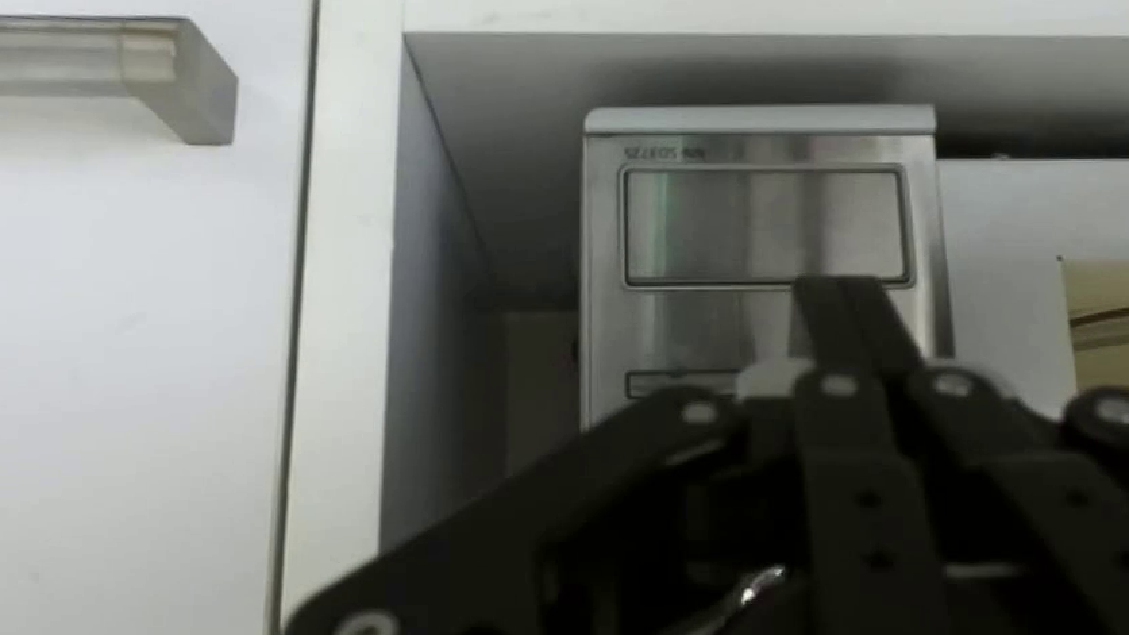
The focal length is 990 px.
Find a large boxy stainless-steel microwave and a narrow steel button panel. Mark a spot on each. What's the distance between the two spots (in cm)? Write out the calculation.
Large boxy stainless-steel microwave: pixel (1004, 241), depth ~ 27.2 cm
Narrow steel button panel: pixel (758, 227), depth ~ 23.3 cm
Difference across the image ~ 7.2 cm
Depth difference = 27.2 - 23.3 = 3.9 cm
Distance = sqrt(difference across the image**2 + depth difference**2) = sqrt(7.2**2 + 3.9**2) = 8.2 cm
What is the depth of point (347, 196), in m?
0.219
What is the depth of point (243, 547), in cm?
20.1
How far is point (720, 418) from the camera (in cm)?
11.9
